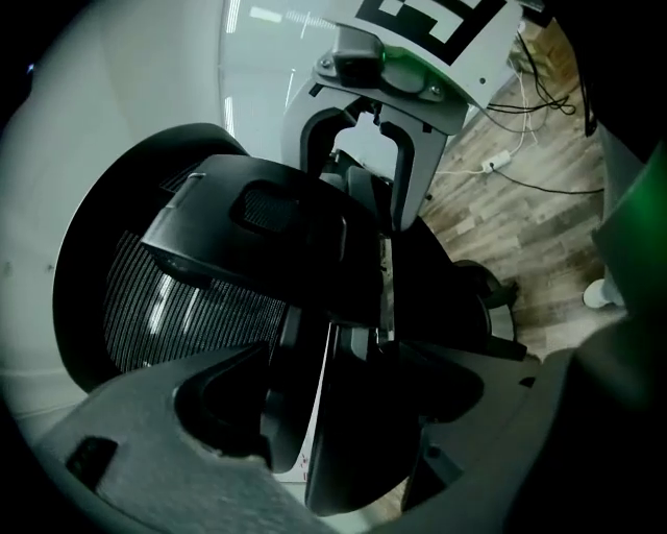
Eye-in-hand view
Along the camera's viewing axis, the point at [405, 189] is 11 cm out.
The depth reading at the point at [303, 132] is 9 cm.
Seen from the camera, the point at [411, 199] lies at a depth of 11 cm.
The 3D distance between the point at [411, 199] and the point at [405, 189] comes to 1 cm.
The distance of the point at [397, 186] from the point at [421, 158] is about 3 cm.
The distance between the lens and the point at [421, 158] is 9 cm.
